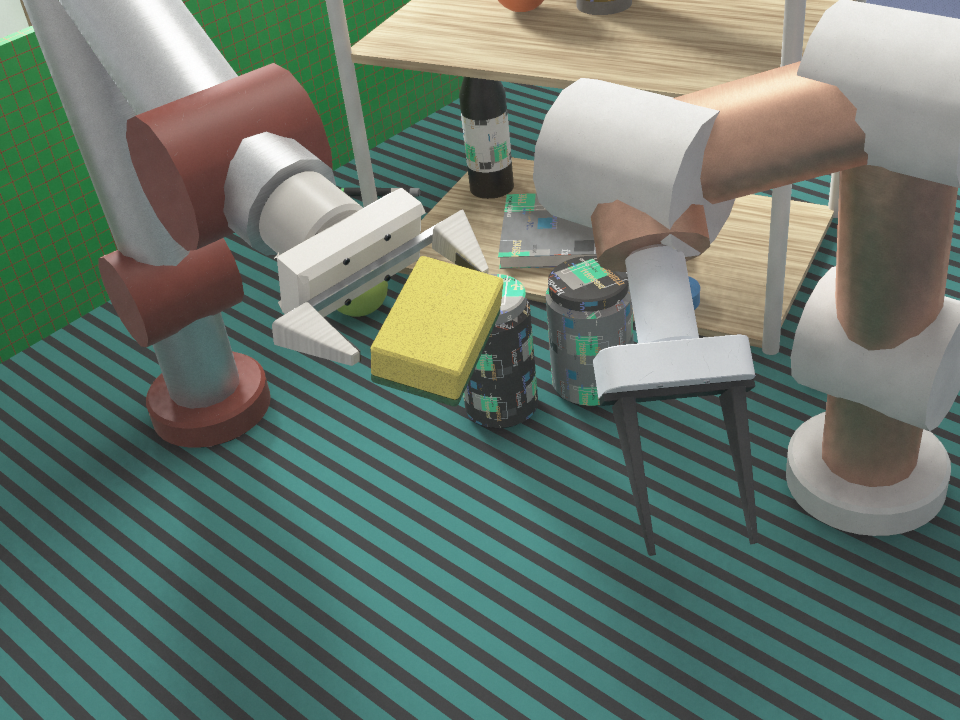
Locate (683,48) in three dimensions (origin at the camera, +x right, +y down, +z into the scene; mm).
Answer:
(211, -323, 1206)

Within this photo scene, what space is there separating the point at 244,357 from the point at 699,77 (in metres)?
0.568

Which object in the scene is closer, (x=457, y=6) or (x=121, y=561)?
(x=121, y=561)

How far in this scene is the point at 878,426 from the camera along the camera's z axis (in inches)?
39.19

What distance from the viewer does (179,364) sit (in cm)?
118.6

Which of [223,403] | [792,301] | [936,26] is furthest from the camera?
[792,301]

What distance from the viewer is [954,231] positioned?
1402 mm

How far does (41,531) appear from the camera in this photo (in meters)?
1.149

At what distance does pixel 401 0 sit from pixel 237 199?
1.105 m

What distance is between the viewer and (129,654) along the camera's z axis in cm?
101.7

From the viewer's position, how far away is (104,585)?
42.70 inches

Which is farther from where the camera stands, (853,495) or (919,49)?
(853,495)

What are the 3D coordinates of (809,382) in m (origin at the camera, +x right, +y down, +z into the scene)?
(0.285, 0.019, 1.004)

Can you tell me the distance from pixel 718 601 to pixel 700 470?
16.2 centimetres

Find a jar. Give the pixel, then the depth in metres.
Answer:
[505, 365], 1.145 metres

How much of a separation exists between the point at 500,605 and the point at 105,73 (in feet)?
1.907

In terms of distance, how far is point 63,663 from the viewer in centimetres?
101.7

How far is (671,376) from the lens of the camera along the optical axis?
0.811 metres
